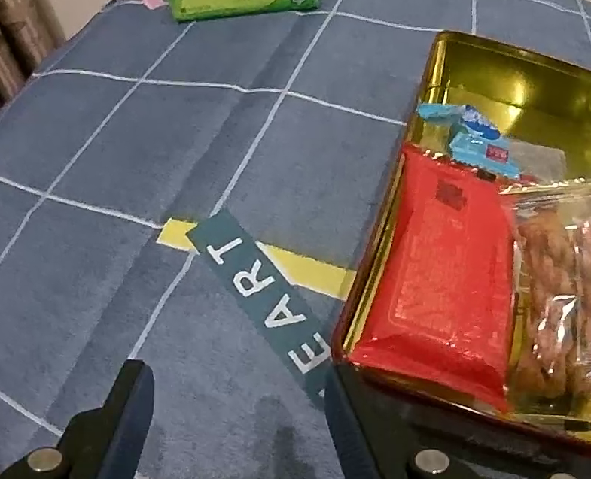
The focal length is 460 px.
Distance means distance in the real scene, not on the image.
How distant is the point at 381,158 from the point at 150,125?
15.8cm

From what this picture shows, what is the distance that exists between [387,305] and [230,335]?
0.280 feet

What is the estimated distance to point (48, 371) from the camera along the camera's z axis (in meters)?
0.204

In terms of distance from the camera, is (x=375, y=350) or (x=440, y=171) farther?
(x=440, y=171)

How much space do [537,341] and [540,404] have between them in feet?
0.077

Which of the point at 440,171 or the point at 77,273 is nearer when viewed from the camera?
the point at 440,171

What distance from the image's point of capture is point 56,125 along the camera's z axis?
31.7 cm

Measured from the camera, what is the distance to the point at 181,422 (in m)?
0.189

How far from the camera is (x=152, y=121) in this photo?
0.307 m

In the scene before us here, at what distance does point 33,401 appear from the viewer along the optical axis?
19.5cm

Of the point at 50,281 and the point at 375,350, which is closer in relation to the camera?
the point at 375,350

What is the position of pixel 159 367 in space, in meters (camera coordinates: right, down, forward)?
(-0.063, 0.060, 0.204)

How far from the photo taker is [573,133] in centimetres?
27.9

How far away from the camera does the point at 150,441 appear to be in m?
0.183

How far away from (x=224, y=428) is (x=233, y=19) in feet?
1.128

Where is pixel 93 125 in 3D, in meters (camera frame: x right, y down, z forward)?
(-0.148, -0.086, 0.312)

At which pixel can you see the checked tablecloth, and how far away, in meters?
[110, 181], 0.276 meters

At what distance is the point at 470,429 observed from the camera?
15.3cm
